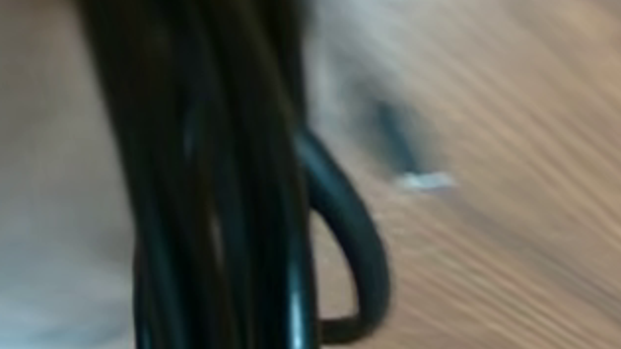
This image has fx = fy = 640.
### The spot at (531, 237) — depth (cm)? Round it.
23 cm

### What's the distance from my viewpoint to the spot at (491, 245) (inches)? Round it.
9 in

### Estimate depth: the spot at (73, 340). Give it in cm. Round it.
18 cm

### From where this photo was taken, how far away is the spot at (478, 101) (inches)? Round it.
8 in

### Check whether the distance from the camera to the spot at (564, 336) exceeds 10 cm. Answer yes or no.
Yes

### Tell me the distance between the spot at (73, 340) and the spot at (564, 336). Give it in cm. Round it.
17 cm

